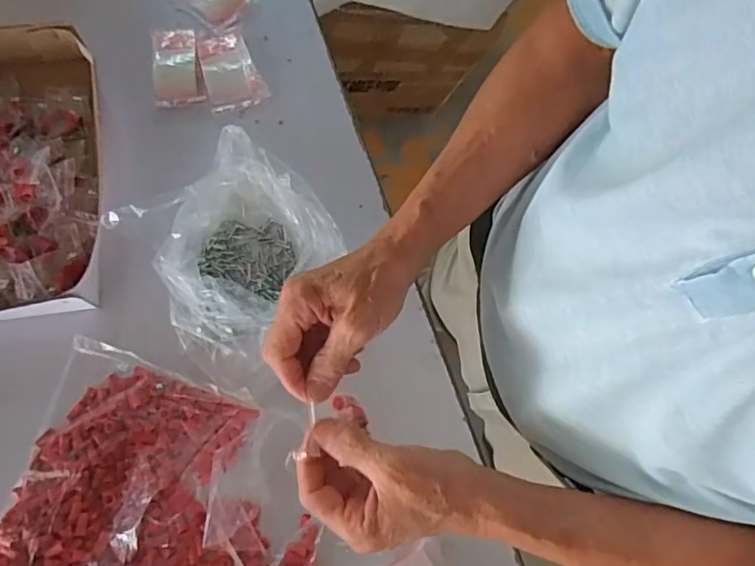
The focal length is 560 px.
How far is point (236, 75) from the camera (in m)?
0.703
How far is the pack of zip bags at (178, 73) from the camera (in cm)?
71.1
